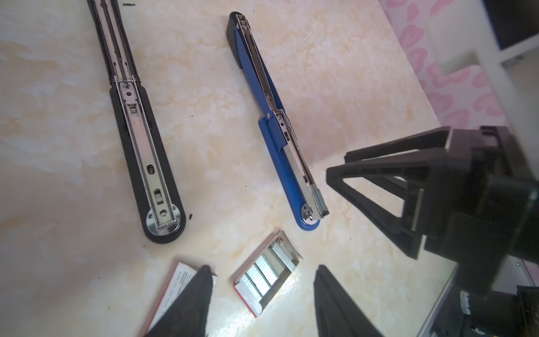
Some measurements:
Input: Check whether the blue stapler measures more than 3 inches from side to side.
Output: Nope.
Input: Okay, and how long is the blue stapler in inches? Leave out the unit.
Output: 11.3
